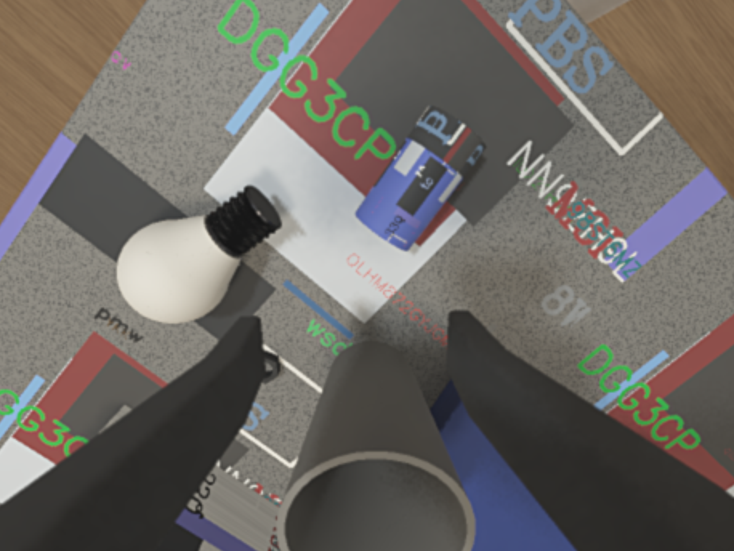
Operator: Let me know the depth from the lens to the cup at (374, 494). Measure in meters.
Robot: 0.198 meters.
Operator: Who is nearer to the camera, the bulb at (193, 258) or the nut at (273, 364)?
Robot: The bulb.
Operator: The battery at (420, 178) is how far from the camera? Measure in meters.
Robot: 0.176 meters.
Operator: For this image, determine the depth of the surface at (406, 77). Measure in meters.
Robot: 0.193 meters.
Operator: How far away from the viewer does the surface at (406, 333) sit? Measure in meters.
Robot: 0.235 meters.
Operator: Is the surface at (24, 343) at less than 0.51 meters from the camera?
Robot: Yes.
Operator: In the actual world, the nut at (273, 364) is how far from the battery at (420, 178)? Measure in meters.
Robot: 0.135 meters.
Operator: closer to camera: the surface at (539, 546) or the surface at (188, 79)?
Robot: The surface at (188, 79).
